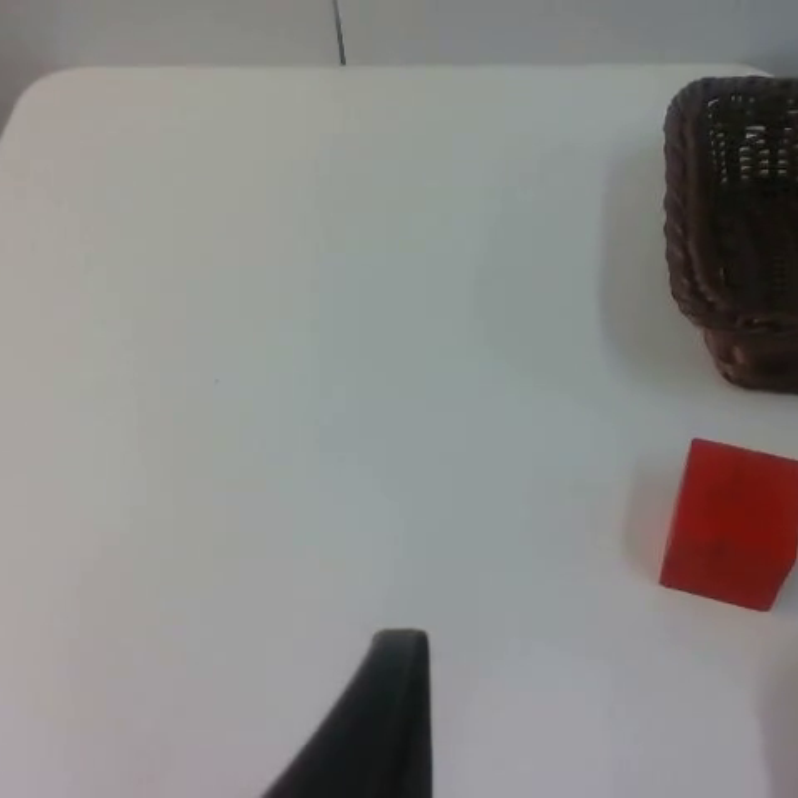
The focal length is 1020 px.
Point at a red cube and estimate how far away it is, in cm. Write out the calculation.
Location: (732, 526)
Edge pixels: (719, 600), (755, 451)
Size in pixels = √((755 - 719)² + (600 - 451)²) = 153 px
Physical size ≈ 6.6 cm
Distance = focal length × physical size / size in pixels = 1020 × 6.6 / 153 = 44.0 cm
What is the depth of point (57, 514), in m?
0.48
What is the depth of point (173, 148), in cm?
64.1
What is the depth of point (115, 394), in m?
0.52
